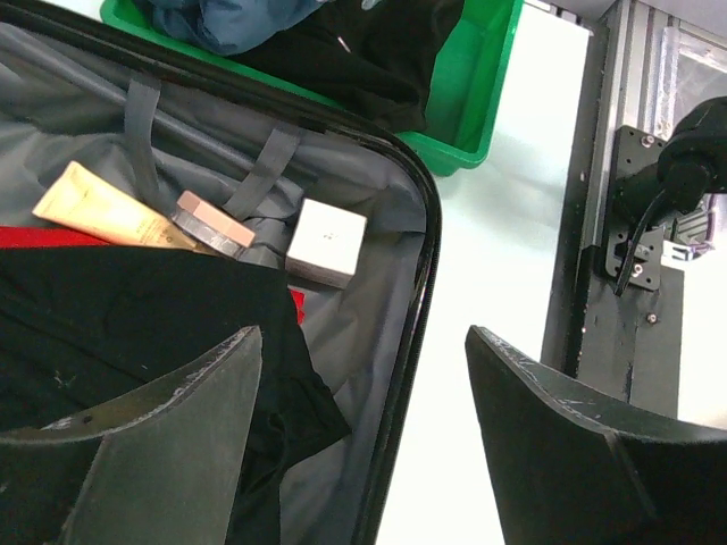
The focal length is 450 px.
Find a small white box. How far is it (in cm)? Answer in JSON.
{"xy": [327, 241], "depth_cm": 37.7}
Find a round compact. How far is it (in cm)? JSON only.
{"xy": [214, 223], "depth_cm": 33.6}
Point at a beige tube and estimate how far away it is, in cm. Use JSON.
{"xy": [108, 209], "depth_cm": 35.9}
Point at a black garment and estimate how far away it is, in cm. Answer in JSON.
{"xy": [138, 329], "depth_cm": 31.8}
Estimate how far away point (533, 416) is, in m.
0.086
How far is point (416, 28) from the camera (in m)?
0.447
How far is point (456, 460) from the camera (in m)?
0.402
